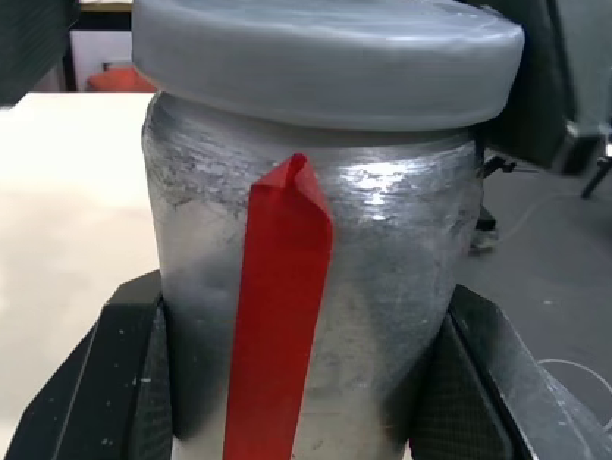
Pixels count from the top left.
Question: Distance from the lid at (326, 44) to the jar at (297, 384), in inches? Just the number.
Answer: 1.5

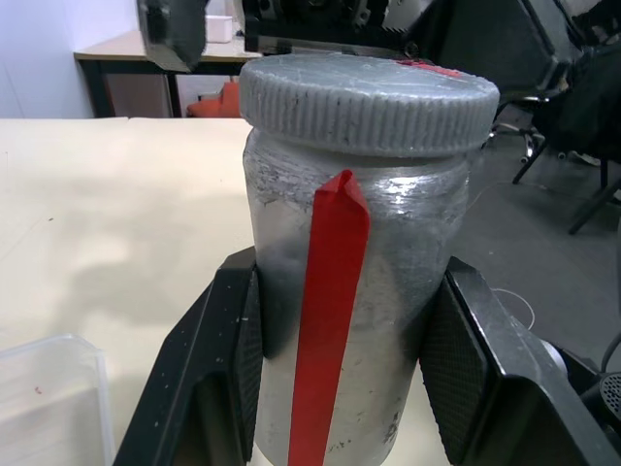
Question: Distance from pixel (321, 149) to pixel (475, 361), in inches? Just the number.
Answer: 1.7

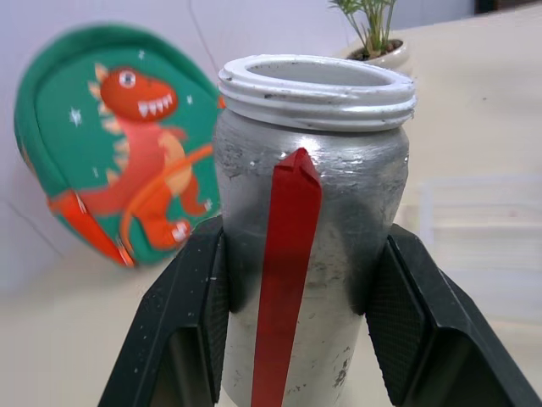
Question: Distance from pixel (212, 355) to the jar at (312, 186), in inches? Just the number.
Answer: 1.5

